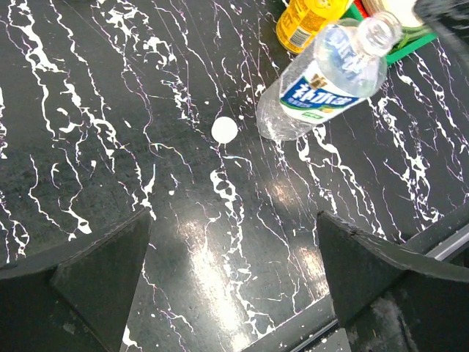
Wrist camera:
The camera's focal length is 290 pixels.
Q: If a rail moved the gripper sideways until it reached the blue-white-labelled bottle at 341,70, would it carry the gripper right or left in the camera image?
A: right
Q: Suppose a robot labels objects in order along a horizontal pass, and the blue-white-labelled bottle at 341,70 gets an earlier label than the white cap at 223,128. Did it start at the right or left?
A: right
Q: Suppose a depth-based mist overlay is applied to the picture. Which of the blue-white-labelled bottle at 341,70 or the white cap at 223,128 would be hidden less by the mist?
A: the blue-white-labelled bottle
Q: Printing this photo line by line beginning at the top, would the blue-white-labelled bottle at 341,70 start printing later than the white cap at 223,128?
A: no
